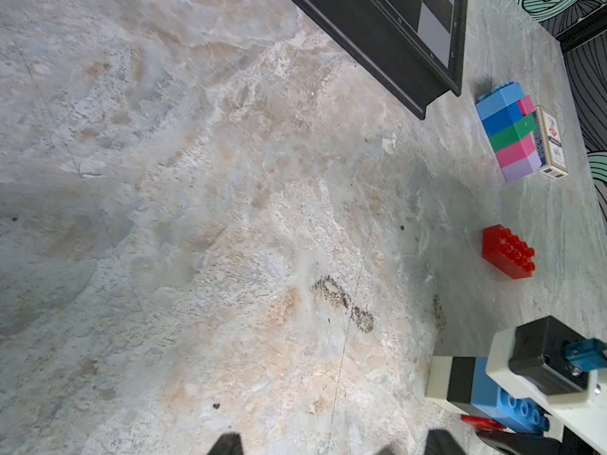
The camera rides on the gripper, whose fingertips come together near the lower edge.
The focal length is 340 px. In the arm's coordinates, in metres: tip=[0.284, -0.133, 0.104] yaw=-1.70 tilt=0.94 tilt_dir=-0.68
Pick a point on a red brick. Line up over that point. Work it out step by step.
Red brick: at (509, 251)
Spot straight below the gripper: (220, 408)
Gap right in the picture ≈ 0.277 m
Gap up in the picture ≈ 0.121 m
Picture right, in the arm's axes = (cos(yaw), sin(yaw)) = (cos(-1.70), sin(-1.70)) = (-0.129, -0.992)
Picture up, in the arm's axes = (-sin(yaw), cos(yaw)) = (0.992, -0.129)
Move = gap right × picture right + gap up × picture up = 0.277 × (-0.129, -0.992) + 0.121 × (0.992, -0.129) = (0.084, -0.290) m
Target = tip + move = (0.284, -0.133) + (0.084, -0.290) = (0.368, -0.423) m
Distance to move = √(0.084² + (-0.290)²) = 0.302 m
Lined up to begin with (within 0.02 m)? 0.302 ≥ 0.02, so no
